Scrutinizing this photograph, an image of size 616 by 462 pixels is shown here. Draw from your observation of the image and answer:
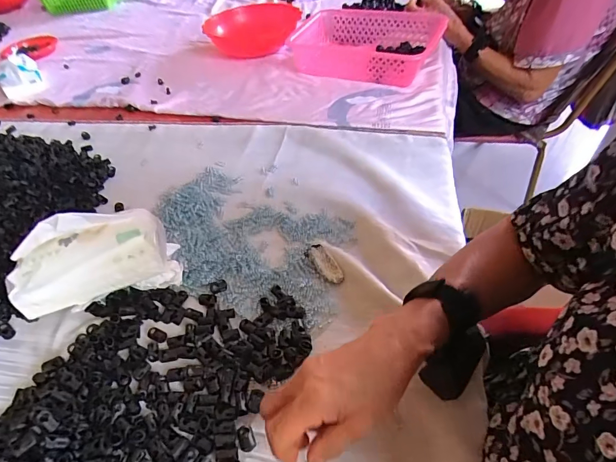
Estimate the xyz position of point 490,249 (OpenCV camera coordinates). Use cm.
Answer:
(17.0, 1.7, 37.3)

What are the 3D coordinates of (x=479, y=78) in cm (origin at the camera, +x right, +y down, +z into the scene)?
(43.9, -39.4, 102.6)

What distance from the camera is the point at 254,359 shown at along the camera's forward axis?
0.389 meters

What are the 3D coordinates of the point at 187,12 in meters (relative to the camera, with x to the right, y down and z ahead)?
(-0.370, -0.669, 1.158)

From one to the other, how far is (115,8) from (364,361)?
144.3 cm

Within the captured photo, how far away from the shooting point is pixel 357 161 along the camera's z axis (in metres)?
0.621

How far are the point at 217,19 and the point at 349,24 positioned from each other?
321 mm

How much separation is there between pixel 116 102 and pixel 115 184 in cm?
26.5

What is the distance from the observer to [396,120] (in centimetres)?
71.2

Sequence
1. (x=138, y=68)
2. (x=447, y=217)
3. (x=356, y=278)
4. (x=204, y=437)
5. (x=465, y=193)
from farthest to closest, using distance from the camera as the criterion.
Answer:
1. (x=465, y=193)
2. (x=138, y=68)
3. (x=447, y=217)
4. (x=356, y=278)
5. (x=204, y=437)

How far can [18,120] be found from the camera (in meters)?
0.782

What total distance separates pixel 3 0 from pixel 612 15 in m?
1.707

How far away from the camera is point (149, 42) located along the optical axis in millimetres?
1039

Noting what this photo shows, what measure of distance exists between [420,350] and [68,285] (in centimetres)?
37.0

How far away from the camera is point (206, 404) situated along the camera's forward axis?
358 millimetres

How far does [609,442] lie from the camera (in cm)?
20.2

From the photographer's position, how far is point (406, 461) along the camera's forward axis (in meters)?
0.323

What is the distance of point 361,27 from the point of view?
36.29 inches

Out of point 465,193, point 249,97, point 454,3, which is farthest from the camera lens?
point 465,193

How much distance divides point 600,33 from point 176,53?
964mm

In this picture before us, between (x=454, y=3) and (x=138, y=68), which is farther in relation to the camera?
(x=454, y=3)

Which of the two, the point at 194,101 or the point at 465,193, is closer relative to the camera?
the point at 194,101

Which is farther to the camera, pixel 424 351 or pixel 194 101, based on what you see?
pixel 194 101
